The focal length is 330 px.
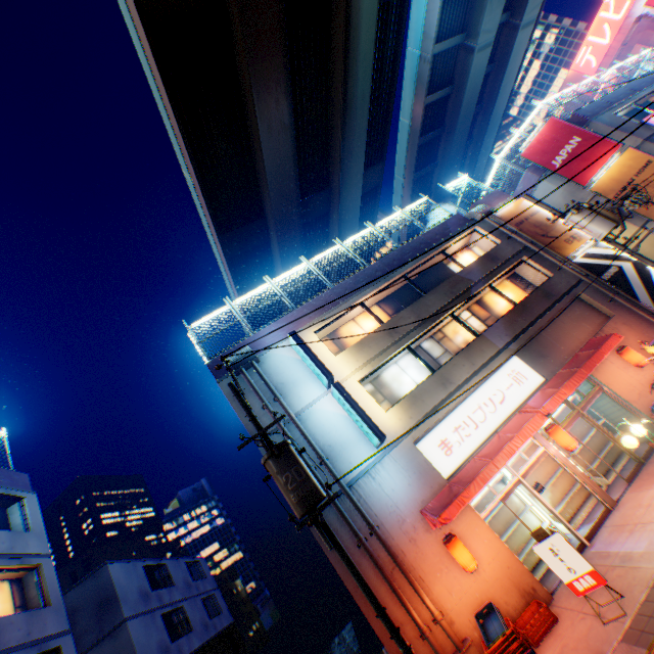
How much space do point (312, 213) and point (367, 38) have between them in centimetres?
1257

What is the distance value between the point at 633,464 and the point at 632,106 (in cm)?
2320

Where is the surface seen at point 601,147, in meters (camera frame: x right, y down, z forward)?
(15.69, -10.26, 18.70)

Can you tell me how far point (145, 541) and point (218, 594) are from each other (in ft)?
153

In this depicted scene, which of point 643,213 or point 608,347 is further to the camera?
point 643,213

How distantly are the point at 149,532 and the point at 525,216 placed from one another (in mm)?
80792

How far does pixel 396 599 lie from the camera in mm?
9148

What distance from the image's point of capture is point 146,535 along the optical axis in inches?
2539

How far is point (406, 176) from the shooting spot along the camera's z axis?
113 ft

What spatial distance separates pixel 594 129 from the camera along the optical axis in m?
19.1

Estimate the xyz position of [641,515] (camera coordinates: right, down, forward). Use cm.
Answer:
(876, 526, 912)

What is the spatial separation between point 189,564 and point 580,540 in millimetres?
30958

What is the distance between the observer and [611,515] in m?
10.2

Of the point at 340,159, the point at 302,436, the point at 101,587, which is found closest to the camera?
the point at 302,436

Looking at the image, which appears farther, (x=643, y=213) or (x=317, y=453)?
(x=643, y=213)

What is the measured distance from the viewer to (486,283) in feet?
51.5

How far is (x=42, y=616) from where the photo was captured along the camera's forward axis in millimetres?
11680

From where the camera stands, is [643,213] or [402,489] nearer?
[402,489]

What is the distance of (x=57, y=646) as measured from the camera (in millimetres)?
11578

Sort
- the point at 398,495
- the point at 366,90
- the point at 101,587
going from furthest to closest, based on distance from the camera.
the point at 366,90, the point at 101,587, the point at 398,495

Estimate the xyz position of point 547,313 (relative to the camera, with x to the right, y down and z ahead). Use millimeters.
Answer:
(9896, -620, 14695)

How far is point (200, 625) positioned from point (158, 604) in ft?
17.8

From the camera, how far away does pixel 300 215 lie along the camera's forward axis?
27188mm
